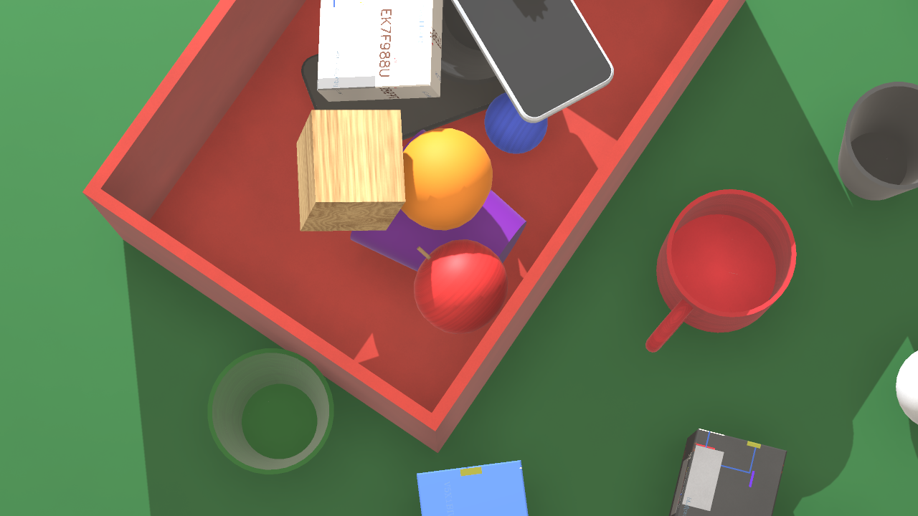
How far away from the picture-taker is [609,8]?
1.580 metres

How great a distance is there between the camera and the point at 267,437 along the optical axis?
5.023ft

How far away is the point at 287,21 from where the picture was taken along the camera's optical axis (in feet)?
5.142

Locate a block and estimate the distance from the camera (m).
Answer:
[350,170], 1.391 m

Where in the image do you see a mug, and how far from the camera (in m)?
(723, 264), 1.550 m

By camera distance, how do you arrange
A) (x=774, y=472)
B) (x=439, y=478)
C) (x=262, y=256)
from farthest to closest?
(x=262, y=256)
(x=774, y=472)
(x=439, y=478)

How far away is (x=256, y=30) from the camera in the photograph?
4.933 ft

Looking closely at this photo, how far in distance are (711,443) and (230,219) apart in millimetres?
363

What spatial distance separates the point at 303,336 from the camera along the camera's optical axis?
1.375m

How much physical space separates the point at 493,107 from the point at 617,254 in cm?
13.3

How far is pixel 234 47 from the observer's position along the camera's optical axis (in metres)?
1.479

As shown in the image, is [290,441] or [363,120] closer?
[363,120]

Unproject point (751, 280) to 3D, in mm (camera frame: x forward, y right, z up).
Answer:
(1548, 198, -15)

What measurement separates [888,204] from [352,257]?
36.8 centimetres

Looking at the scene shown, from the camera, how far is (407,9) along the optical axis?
1431 millimetres

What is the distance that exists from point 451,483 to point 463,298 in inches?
5.02

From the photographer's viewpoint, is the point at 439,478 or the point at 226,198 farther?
the point at 226,198

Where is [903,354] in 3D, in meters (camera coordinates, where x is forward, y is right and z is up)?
(1.544, 0.301, -0.065)

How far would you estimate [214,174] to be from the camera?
1.561 meters
